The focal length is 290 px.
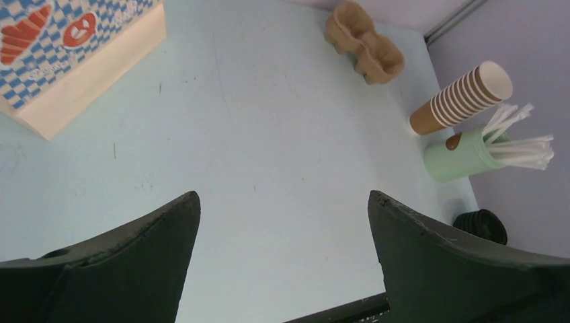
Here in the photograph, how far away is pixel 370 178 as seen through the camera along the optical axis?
660 millimetres

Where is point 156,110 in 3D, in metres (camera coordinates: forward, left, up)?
(0.510, 0.231, 0.093)

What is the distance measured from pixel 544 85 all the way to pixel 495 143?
0.224 metres

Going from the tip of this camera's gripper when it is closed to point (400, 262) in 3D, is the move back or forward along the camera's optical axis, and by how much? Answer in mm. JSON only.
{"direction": "back", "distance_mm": 41}

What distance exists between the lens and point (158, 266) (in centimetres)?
10.1

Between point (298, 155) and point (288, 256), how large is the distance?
20.1cm

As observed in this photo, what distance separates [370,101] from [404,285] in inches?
26.88

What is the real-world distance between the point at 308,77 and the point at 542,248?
750mm

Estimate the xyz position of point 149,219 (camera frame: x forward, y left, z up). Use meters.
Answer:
(0.105, 0.050, -0.021)

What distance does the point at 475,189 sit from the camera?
861 mm

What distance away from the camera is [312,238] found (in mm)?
559

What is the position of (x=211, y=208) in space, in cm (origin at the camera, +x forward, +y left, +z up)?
(49.9, 13.0, -8.0)

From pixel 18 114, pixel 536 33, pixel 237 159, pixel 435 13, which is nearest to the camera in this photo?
pixel 18 114

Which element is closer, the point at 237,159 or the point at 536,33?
the point at 237,159

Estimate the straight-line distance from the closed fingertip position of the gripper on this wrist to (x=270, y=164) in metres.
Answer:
0.421

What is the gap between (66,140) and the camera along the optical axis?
0.441 meters

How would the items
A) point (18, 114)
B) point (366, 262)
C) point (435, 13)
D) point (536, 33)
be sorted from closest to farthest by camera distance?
point (18, 114) < point (366, 262) < point (536, 33) < point (435, 13)

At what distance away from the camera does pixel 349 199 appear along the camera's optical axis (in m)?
0.621

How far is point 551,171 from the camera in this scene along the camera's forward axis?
69.6 centimetres

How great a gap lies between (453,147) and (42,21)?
0.759m

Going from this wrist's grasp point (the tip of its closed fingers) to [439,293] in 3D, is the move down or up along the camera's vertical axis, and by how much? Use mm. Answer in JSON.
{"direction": "down", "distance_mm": 19}

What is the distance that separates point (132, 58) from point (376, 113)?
0.551 metres

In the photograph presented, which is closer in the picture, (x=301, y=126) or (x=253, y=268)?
(x=253, y=268)

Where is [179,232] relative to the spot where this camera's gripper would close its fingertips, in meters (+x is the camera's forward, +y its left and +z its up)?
(-0.030, 0.043, -0.011)

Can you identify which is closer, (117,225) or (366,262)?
(117,225)

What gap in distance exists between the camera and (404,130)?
755 millimetres

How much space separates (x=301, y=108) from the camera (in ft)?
2.099
